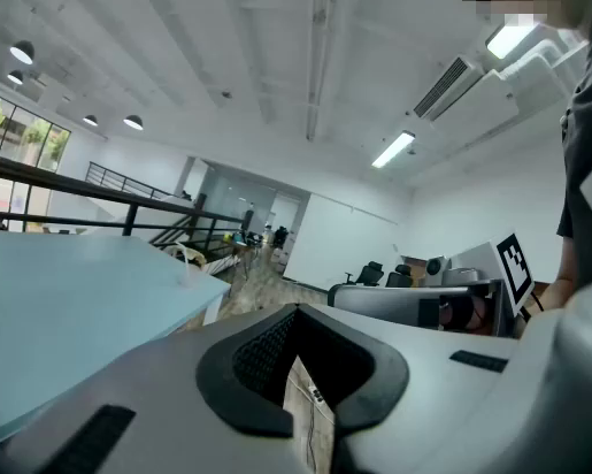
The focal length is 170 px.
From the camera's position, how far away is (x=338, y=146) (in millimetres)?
3862

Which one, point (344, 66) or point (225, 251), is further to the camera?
point (225, 251)

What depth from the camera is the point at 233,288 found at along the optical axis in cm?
270.7

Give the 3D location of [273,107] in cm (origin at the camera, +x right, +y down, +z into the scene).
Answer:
(-52.5, -290.0, 326.2)

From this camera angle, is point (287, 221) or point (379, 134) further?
point (287, 221)

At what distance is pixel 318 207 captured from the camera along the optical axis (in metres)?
3.994

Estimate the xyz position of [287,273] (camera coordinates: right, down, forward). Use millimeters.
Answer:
(-190, 865, 4121)

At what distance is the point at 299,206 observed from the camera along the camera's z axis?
555.9cm

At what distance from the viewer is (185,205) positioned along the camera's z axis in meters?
3.643

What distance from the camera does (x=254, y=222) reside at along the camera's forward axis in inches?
219.18

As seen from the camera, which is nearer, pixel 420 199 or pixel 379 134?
pixel 379 134

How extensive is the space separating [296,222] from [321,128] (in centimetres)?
296.0

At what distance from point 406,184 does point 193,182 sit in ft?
20.835

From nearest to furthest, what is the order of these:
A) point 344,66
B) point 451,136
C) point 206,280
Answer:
point 206,280 < point 344,66 < point 451,136

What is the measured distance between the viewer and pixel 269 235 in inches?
232.81

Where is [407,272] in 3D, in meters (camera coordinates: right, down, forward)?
(2.112, 0.708, 2.989)

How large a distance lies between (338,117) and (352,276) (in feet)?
11.536

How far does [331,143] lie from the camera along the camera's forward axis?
12.665 feet

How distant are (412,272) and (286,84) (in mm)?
4596

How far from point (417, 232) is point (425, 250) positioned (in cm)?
51.6

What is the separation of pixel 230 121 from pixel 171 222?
299.5 cm

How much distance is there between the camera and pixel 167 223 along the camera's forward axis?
10.447 ft

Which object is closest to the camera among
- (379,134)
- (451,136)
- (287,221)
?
(451,136)
